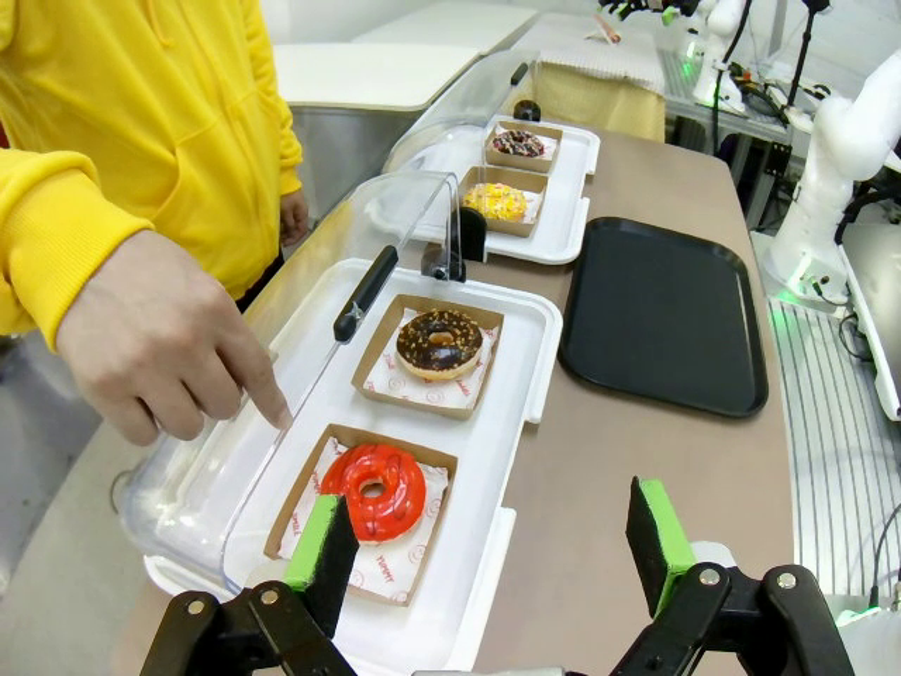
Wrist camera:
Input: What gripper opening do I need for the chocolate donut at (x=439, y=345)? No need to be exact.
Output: 4 in.
